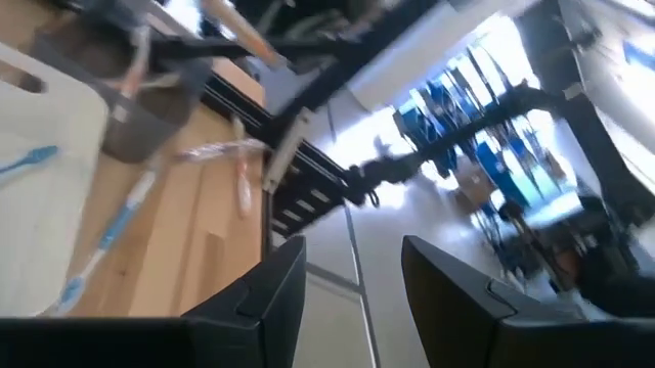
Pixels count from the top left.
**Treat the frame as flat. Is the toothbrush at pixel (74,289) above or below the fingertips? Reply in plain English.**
The toothbrush at pixel (74,289) appears below the fingertips in the frame.

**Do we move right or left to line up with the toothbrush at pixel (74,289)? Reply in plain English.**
Relative to the gripper, the toothbrush at pixel (74,289) is on the left.

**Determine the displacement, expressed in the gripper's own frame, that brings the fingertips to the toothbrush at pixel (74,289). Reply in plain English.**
The TCP reaches the toothbrush at pixel (74,289) after a tool-frame translation of 8.3 in to the left, 4.2 in down and 4.6 in forward.

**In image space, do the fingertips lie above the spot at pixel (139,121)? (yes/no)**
No.

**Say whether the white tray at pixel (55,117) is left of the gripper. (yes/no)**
Yes.

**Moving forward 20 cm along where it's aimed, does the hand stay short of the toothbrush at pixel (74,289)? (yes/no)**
No.

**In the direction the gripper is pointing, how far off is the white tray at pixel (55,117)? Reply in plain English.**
Ignoring sideways offset, the white tray at pixel (55,117) is ahead of the fingertips along the approach axis by 7.3 in.

